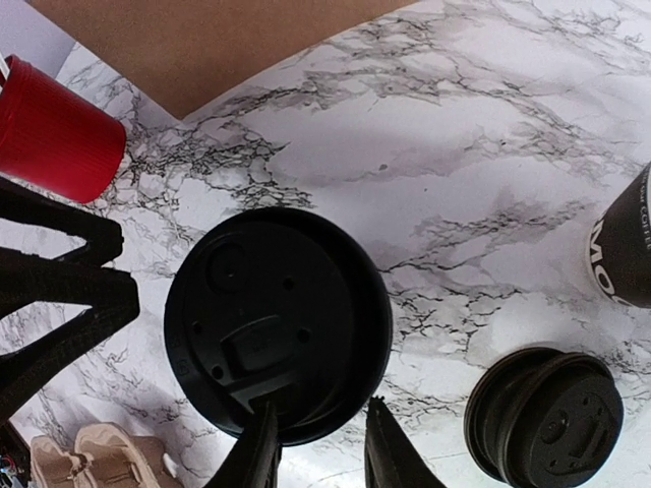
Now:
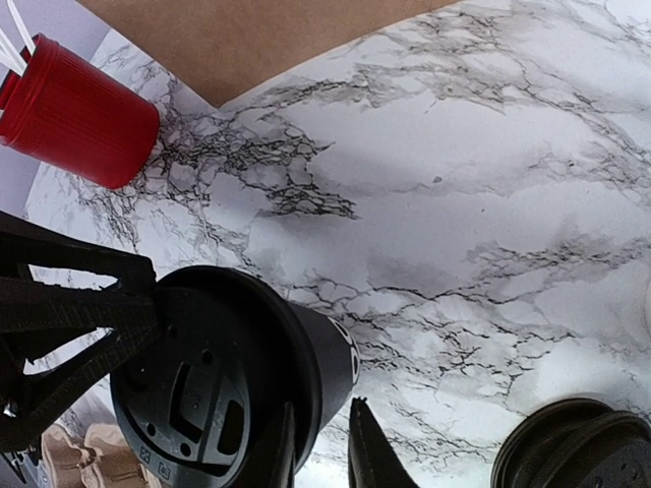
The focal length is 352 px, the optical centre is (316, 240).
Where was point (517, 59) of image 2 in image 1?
[450, 56]
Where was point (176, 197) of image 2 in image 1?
[147, 205]
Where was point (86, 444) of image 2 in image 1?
[77, 450]
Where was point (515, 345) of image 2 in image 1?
[467, 304]
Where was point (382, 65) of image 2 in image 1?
[329, 71]
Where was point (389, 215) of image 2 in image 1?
[342, 201]
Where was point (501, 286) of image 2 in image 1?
[449, 253]
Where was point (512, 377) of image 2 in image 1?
[468, 334]
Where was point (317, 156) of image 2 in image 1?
[275, 155]
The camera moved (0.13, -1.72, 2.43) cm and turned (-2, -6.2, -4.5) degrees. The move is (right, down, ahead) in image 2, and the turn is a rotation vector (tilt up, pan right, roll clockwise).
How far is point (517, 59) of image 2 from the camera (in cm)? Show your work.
In image 1: (450, 56)
Lens distortion: too large to triangulate
Depth ≈ 19.8 cm
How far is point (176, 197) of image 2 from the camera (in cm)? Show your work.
In image 1: (147, 205)
Lens distortion: too large to triangulate
Depth ≈ 28.7 cm
